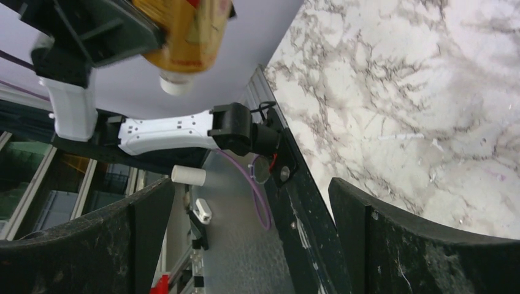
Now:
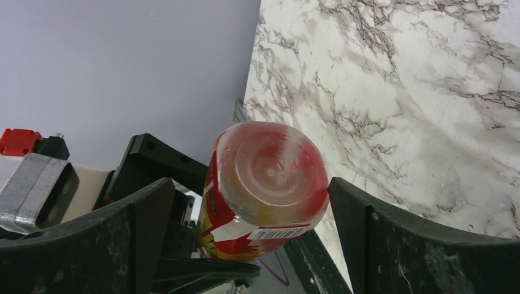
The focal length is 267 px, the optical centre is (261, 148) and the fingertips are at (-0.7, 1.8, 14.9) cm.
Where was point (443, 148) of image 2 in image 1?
[474, 78]
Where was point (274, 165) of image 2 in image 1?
out of view
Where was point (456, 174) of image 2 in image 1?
[481, 97]
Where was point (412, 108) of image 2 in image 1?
[451, 48]
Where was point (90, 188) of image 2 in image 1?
out of view
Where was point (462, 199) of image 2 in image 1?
[480, 118]
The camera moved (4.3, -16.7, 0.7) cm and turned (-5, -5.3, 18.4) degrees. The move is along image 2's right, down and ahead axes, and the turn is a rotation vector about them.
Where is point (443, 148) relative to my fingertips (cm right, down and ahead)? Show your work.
In image 1: (474, 78)
Lens distortion: small
Corrected for the turn = (474, 78) rotated by (5, 5.3, -18.4) degrees = (485, -31)
Shift in y = -31 - 148 = -179 px
Pixels from centre = -31 - 148 = -179 px
Depth = (focal length · move down - pixels from centre · move ahead) / shift = (267 · (-16.7) - (-179) · 0.7) / (-179) = (-4458.9 - (-125.3)) / (-179) = -4333.6 / (-179) = 24.2 cm
Right of the camera ≈ 16.7 cm
Down from the camera ≈ 0.0 cm
Offset = (right, down, depth) - fingertips = (16.7, 0.0, 24.2) - (-0.7, 1.8, 14.9) = (17.4, -1.8, 9.3) cm
Is that point where the fingertips would close? no
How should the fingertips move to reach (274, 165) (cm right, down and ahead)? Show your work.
In image 1: out of view, so can't triangulate
Depth by eye ≈ 14.6 cm
Right of the camera = (x - centre x) · depth / focal length = (274 - 261) · 14.6 / 267 = 0.7 cm
Down from the camera = (y - centre y) · depth / focal length = (165 - 148) · 14.6 / 267 = 0.9 cm
Offset = (right, down, depth) - fingertips = (0.7, 0.9, 14.6) - (-0.7, 1.8, 14.9) = (1.4, -0.9, -0.3) cm
Is that point where the fingertips would close? maybe
